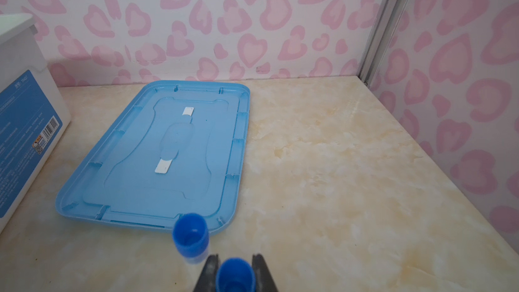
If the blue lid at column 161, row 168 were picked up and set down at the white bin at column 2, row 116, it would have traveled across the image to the left.
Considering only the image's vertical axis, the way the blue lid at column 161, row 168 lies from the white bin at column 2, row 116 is down.
